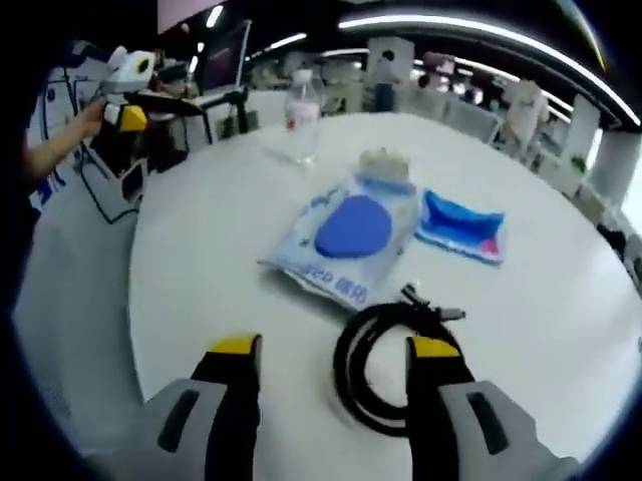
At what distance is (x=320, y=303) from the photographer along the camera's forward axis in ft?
0.60

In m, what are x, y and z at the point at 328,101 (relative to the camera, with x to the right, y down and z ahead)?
(-0.036, -2.200, 2.749)

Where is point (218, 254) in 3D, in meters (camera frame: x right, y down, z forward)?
(-0.129, 0.011, 0.220)

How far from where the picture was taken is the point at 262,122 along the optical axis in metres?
1.71

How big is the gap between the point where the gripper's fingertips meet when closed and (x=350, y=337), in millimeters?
24

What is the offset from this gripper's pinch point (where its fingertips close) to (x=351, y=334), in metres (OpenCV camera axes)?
(0.004, 0.012, 0.021)

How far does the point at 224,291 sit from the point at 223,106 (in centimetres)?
188.4

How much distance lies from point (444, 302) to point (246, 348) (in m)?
0.18

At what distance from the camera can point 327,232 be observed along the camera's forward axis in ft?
0.75

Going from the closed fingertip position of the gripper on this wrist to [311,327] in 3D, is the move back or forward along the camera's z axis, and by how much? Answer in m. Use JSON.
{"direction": "forward", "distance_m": 0.039}

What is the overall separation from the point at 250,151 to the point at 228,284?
14.31 inches

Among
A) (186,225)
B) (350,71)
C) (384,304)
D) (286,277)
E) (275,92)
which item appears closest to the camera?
(384,304)

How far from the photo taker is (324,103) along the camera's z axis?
8.919 feet

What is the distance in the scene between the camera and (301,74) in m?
0.27

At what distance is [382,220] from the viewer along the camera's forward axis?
24.4cm

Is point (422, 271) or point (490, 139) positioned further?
point (490, 139)

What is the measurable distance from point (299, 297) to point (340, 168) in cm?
26.2

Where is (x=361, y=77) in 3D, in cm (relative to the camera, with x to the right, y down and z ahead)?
(78.9, -428.6, 419.1)

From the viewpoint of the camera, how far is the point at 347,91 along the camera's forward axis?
3.58 metres

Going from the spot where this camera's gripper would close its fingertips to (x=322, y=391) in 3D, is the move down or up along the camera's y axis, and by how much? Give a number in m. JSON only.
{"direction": "down", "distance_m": 0.052}

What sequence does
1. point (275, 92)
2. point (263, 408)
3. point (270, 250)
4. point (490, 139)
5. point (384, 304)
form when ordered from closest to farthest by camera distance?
point (263, 408) < point (384, 304) < point (270, 250) < point (490, 139) < point (275, 92)

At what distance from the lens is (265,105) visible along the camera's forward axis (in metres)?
1.62

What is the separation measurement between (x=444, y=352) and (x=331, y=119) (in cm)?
76.1

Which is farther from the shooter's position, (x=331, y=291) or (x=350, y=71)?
(x=350, y=71)

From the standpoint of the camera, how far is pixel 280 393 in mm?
126

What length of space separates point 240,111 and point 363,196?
0.71 meters

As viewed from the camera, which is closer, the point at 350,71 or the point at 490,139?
the point at 490,139
